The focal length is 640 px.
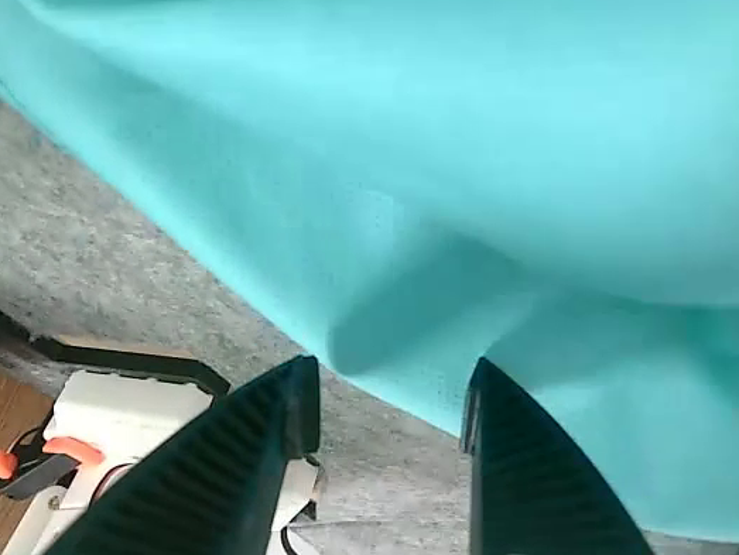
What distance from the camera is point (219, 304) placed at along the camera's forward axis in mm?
180

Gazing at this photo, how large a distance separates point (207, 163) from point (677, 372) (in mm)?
105

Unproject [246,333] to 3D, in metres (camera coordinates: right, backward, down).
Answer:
(-0.037, -0.189, 0.017)

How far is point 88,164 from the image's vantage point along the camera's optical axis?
0.14m

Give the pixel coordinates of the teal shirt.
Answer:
(461, 146)

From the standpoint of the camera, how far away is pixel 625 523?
86mm

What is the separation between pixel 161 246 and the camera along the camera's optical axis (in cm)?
16.5

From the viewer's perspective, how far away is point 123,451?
0.792 ft

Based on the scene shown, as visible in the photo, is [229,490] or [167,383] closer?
[229,490]

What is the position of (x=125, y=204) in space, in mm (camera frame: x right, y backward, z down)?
(-60, -155, -18)

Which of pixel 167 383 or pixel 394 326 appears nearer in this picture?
pixel 394 326

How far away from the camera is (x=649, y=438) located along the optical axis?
13.7 centimetres

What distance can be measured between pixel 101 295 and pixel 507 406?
13.3 centimetres

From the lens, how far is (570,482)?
0.09 m

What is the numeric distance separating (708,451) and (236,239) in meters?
0.11

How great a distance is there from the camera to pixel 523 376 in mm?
135

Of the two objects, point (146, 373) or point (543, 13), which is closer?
point (543, 13)
